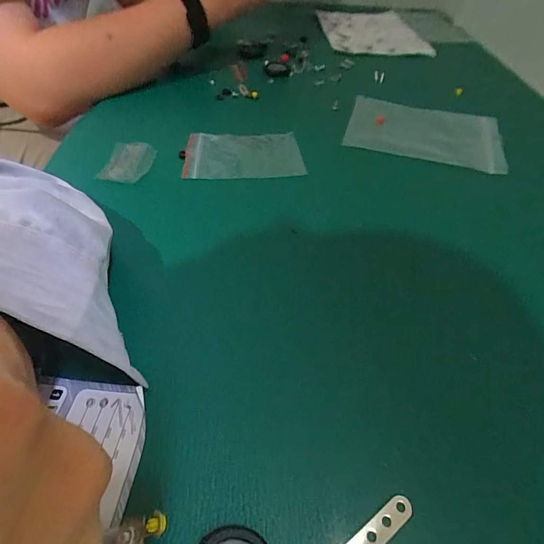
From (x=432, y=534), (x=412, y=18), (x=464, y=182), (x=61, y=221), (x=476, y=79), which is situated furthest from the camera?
(x=412, y=18)

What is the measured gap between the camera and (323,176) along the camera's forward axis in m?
0.355

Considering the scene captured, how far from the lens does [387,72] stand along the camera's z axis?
0.533 m

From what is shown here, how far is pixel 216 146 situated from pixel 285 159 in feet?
0.238

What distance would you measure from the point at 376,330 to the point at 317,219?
117 mm

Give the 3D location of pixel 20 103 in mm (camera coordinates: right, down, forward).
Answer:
(-277, -186, 397)

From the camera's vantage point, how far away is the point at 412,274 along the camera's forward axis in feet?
1.056

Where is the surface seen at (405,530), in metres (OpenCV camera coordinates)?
(0.062, 0.120, 0.167)

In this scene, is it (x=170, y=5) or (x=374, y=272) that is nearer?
(x=374, y=272)

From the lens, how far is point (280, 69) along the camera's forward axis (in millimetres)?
507

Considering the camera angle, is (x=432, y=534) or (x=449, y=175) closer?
(x=432, y=534)

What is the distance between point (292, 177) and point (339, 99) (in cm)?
20.7

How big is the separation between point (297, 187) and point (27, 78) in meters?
0.311

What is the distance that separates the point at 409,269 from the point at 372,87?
13.05 inches

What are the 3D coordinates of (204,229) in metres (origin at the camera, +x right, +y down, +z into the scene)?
(-0.057, -0.036, 0.305)

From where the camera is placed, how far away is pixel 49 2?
49.7 cm

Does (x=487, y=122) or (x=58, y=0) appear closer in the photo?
(x=487, y=122)

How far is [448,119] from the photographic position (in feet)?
1.401

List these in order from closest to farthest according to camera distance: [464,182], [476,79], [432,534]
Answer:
[432,534]
[464,182]
[476,79]

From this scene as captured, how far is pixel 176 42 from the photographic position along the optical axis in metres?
0.458

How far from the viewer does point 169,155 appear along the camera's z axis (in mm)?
354

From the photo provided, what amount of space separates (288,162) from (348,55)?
0.950 ft

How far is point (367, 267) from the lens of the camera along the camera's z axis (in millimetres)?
317
